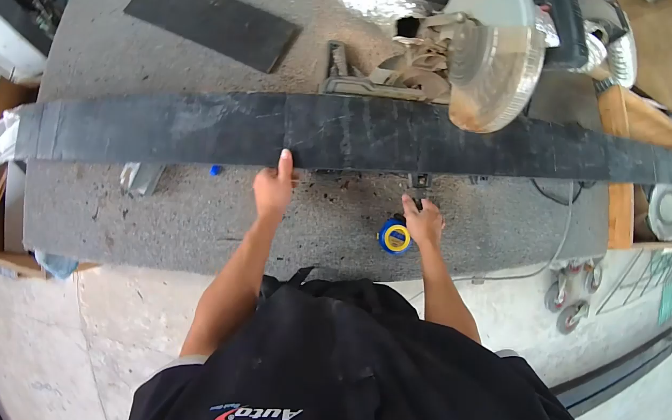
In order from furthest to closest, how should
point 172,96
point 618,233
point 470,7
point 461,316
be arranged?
1. point 618,233
2. point 172,96
3. point 461,316
4. point 470,7

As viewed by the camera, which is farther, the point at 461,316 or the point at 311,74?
the point at 311,74

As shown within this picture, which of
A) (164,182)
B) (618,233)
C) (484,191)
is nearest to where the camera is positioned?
(164,182)

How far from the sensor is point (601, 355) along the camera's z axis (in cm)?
174.6

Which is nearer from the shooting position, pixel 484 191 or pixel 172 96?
pixel 172 96

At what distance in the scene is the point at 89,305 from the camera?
129.5 cm

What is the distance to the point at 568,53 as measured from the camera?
0.32m

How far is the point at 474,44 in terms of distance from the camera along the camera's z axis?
0.40 m

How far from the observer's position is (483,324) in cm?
161.6

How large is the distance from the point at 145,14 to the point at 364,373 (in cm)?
93.2

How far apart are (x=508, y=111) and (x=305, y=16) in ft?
1.94

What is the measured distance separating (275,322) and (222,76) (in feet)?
1.93

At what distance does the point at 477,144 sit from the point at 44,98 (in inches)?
45.17

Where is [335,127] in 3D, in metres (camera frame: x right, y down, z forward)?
(-0.001, -0.159, 0.624)

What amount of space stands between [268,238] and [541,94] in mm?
942

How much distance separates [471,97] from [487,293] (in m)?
1.47

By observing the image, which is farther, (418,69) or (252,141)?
(418,69)

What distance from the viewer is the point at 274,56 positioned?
701mm

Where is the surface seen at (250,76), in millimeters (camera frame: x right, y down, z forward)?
(-198, -307, 698)

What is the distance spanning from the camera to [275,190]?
1.878 ft

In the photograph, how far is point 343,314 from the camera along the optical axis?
373mm

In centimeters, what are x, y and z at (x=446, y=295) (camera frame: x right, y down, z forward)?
(19.4, 15.5, 54.6)

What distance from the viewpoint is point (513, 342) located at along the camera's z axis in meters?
1.65
